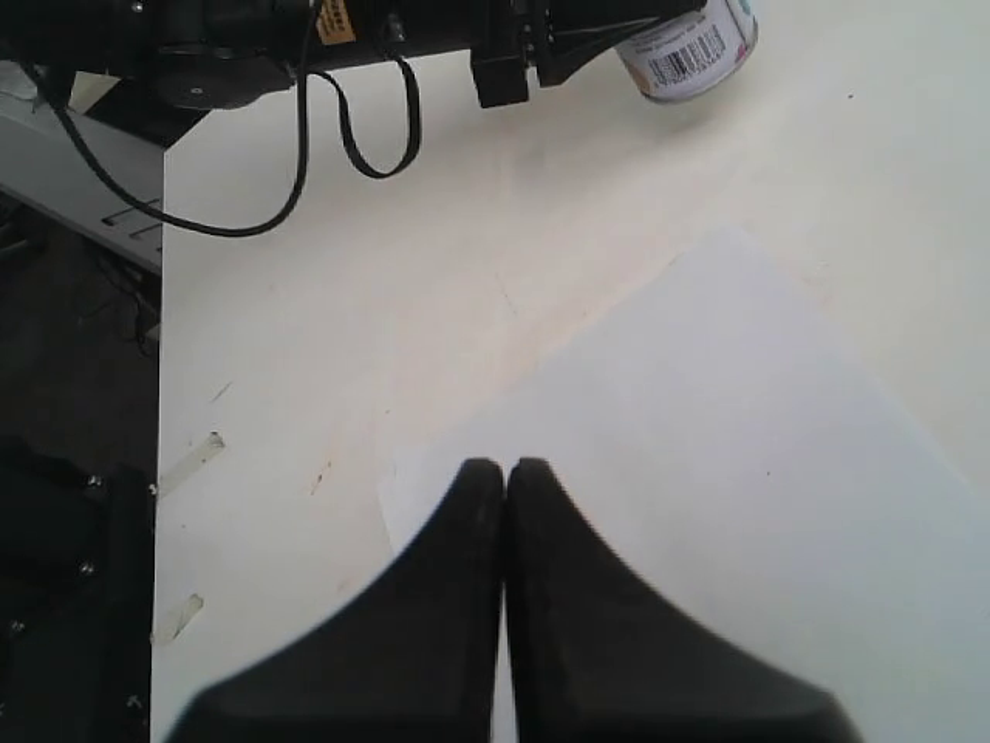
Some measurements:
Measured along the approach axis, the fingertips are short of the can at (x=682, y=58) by 24.2 centimeters.
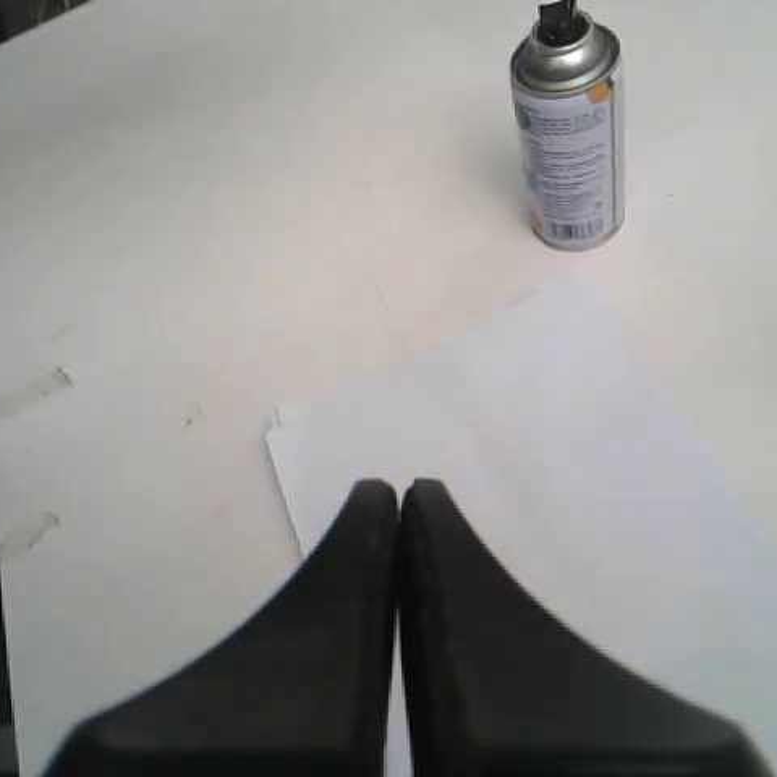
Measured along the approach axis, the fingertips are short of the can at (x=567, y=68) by 33.6 centimeters.
